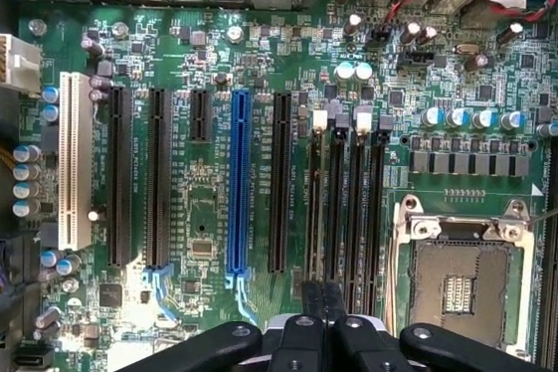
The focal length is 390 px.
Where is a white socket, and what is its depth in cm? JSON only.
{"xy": [68, 161], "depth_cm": 18.5}
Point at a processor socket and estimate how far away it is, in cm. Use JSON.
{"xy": [461, 282], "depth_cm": 20.2}
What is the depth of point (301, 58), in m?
0.20
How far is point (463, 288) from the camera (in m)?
0.20
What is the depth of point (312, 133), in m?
0.20
